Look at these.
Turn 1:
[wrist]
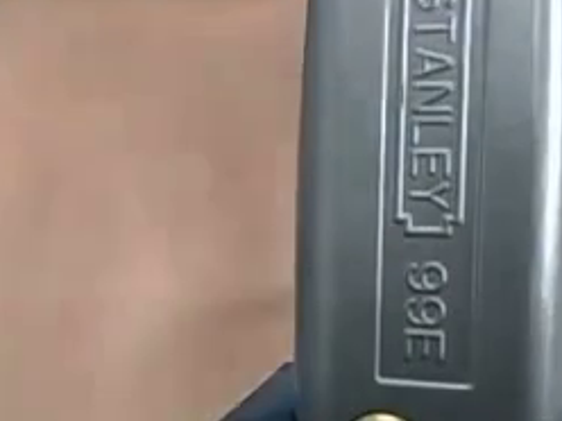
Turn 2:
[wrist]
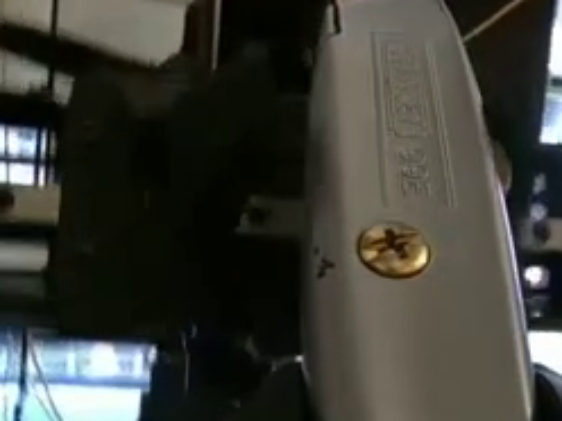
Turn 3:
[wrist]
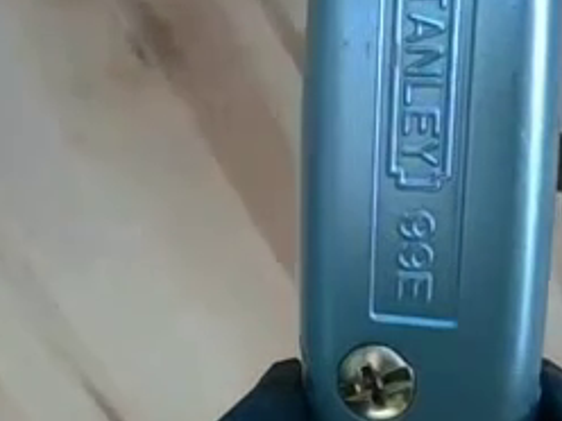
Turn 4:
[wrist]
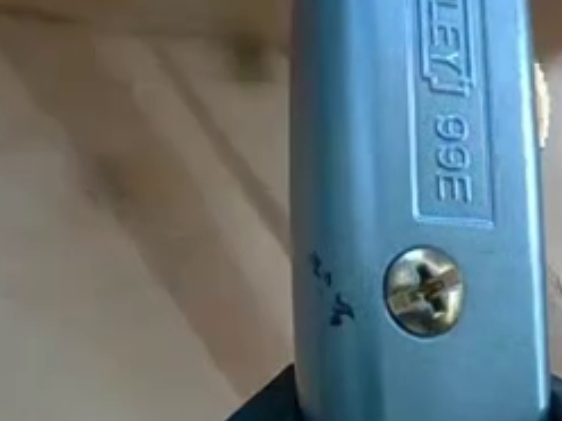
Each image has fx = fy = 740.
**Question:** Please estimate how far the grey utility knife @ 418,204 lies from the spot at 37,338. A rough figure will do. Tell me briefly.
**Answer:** My estimate is 193 millimetres.

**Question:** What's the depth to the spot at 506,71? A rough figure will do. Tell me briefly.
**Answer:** Estimated at 89 millimetres.

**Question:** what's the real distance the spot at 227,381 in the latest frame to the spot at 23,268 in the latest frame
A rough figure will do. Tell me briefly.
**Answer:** Roughly 78 millimetres.

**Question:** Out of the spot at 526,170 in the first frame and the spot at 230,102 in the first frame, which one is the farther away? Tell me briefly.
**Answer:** The spot at 230,102 in the first frame is the farther one.

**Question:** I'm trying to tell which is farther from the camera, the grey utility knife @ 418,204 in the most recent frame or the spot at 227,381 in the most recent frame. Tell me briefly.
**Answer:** The farther one is the spot at 227,381 in the most recent frame.

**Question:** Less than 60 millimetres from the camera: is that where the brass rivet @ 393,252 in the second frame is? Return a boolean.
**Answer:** false

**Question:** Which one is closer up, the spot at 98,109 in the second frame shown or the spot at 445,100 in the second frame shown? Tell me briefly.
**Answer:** The spot at 445,100 in the second frame shown is nearer.

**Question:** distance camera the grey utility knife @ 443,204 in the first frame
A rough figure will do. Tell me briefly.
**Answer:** Its depth is about 75 millimetres.

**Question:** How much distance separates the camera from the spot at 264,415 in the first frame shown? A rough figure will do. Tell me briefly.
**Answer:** That's 83 millimetres.

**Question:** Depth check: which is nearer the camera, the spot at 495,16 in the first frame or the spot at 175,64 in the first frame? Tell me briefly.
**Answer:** The closer one is the spot at 495,16 in the first frame.

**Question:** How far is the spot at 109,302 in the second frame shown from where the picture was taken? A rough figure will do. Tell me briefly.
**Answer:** Roughly 169 millimetres.

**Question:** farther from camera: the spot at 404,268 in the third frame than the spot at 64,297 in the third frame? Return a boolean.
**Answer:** false

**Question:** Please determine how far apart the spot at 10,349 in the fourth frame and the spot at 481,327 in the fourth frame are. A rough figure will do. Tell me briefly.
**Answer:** ~199 millimetres

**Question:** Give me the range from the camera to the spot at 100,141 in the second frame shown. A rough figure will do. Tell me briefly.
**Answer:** I'd say 175 millimetres.

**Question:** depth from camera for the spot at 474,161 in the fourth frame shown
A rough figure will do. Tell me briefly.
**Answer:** The depth is 86 millimetres.

